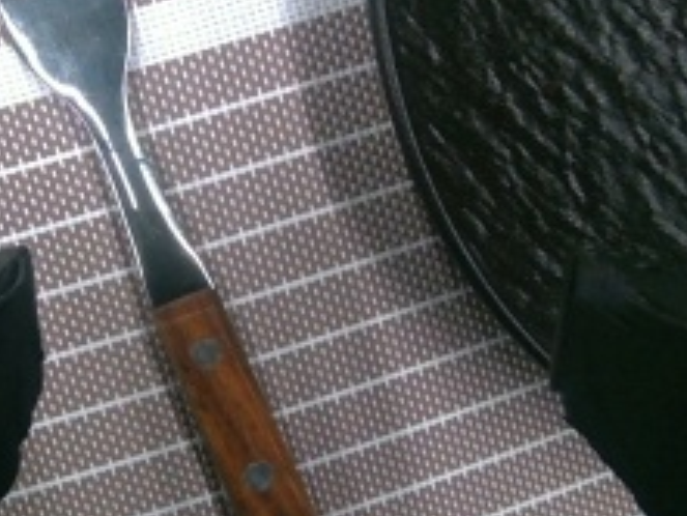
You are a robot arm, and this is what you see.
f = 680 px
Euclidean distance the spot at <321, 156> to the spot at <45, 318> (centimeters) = 6.5
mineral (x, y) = no mineral visible
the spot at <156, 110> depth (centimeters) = 12.9
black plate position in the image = <673, 69>
